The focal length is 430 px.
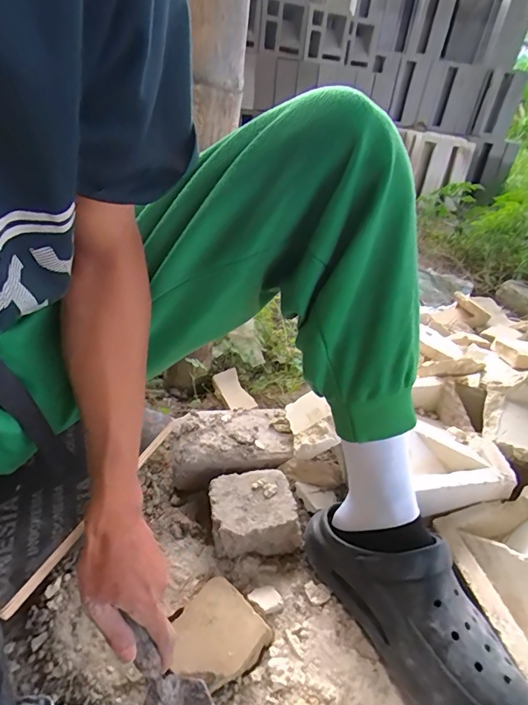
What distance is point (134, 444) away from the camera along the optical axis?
15.48 inches

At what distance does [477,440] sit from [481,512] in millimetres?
100

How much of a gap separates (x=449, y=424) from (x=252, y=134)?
532 millimetres

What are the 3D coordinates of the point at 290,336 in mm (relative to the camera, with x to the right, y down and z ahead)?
(55, -34, 905)

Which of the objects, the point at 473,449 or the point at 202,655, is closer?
the point at 202,655

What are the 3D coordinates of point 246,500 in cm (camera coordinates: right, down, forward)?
(-2.3, 19.1, 55.5)

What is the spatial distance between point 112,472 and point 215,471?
9.04 inches

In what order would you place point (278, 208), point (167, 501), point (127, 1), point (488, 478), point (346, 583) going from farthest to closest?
point (167, 501), point (488, 478), point (346, 583), point (278, 208), point (127, 1)

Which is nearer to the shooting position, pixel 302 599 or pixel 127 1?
pixel 127 1

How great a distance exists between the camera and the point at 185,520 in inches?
22.45

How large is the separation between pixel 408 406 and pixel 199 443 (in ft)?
1.008

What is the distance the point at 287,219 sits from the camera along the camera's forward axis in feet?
1.218

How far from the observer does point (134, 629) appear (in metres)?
0.392

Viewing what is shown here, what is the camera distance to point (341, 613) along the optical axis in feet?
1.602

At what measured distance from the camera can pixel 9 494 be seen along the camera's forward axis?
0.444m

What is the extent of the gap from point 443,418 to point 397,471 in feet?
0.886

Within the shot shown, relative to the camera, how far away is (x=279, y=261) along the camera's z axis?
396mm

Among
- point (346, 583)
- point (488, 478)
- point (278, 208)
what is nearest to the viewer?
point (278, 208)

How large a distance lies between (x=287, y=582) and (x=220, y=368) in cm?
42.2

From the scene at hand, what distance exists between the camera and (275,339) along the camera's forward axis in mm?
933

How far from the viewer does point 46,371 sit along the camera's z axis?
0.411m

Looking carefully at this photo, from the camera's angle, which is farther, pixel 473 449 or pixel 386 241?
pixel 473 449

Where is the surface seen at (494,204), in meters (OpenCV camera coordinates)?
(0.840, -0.538, 1.563)
